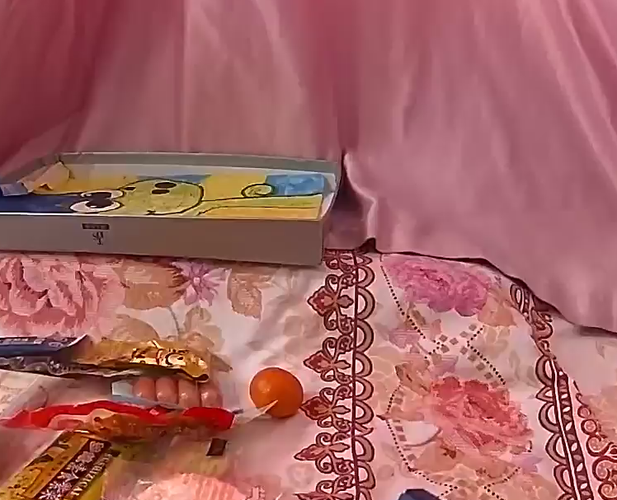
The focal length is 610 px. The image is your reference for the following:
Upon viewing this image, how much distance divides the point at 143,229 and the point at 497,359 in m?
0.29

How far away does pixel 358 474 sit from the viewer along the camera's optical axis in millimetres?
340

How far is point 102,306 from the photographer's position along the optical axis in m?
0.48

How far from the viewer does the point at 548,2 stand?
2.047 feet

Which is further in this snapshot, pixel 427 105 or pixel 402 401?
pixel 427 105

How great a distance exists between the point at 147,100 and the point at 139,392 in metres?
0.44

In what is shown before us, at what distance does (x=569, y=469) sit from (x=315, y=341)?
0.21 m

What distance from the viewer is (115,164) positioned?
2.309 ft

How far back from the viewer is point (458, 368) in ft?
1.44

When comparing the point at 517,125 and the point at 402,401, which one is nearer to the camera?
the point at 402,401

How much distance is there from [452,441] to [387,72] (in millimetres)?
454

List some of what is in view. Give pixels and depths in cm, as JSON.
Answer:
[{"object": "shallow box", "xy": [134, 244], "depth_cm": 46.9}, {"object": "floral bedsheet", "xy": [480, 399], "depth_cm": 42.0}, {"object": "snacks", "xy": [109, 433], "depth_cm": 33.2}]

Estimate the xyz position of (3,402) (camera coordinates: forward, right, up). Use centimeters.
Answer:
(35.4, -19.8, -9.7)

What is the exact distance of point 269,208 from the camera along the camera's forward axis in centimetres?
60.2

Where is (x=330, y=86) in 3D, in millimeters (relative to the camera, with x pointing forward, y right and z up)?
(675, 29, 185)

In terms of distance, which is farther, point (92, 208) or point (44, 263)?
point (92, 208)

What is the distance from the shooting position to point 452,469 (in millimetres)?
357

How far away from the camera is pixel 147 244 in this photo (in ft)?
1.54
